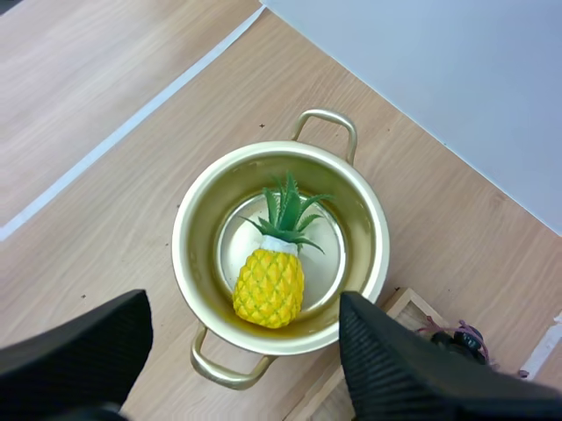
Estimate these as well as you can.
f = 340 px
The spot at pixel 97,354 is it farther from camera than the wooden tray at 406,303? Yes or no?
No.
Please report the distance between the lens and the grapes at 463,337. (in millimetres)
263 millimetres.
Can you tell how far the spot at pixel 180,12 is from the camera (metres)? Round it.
0.40 metres.
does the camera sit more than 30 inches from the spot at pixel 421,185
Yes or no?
No.
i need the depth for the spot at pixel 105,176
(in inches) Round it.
14 inches.
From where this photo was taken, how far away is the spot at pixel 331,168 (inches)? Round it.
11 inches.
